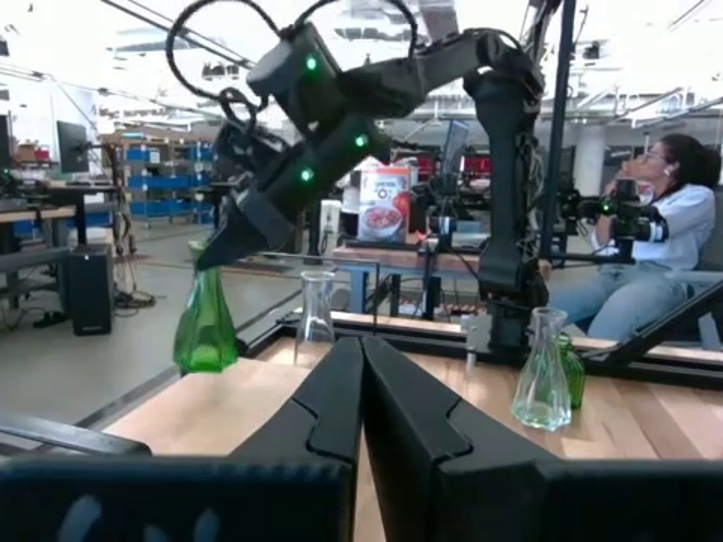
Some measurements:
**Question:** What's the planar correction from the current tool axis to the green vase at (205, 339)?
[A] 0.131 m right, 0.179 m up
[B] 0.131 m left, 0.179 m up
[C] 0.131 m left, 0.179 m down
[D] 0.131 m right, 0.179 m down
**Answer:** [C]

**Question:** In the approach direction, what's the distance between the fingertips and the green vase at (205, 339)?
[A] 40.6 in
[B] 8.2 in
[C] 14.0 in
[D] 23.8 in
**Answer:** [C]

